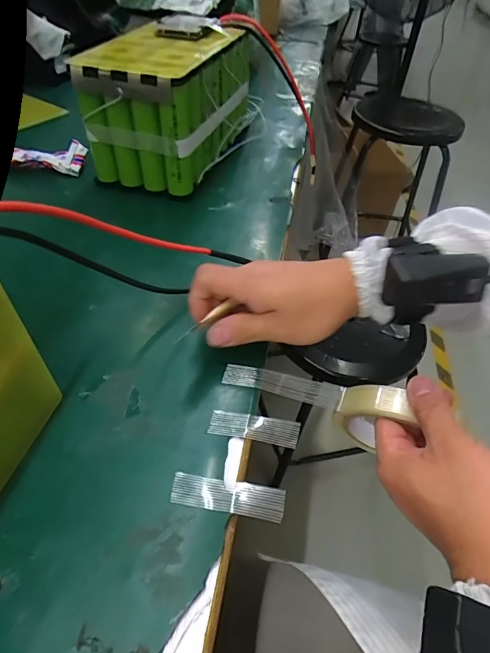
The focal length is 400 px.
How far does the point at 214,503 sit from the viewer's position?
0.847ft

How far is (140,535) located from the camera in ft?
0.812

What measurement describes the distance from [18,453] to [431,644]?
259 millimetres

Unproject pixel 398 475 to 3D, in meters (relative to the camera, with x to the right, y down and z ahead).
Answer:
(0.100, 0.097, 0.260)

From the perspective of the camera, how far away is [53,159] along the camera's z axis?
0.547 meters

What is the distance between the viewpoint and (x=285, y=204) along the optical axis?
50.3cm

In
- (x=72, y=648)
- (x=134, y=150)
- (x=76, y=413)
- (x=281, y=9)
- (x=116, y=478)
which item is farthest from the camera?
(x=281, y=9)

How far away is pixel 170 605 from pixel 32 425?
0.494 feet

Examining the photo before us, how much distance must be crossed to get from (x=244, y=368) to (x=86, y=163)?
15.84 inches

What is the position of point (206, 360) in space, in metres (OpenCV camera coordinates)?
(-0.033, 0.029, 0.341)

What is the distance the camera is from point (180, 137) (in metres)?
0.462

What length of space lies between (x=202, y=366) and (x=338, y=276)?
0.439ft

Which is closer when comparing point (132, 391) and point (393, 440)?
point (393, 440)

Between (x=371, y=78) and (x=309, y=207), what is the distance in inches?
70.96

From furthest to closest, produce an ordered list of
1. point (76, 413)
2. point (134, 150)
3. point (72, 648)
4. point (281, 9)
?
1. point (281, 9)
2. point (134, 150)
3. point (76, 413)
4. point (72, 648)

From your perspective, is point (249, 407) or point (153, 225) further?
point (153, 225)

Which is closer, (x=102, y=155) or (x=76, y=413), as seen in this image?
(x=76, y=413)

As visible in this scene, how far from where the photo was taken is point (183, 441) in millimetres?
291

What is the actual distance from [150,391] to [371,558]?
0.617 meters

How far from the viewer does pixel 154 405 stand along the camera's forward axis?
0.311 m

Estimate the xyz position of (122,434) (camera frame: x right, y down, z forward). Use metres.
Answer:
(-0.090, 0.079, 0.293)

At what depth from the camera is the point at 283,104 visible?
748 millimetres

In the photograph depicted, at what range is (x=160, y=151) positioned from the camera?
1.560 feet
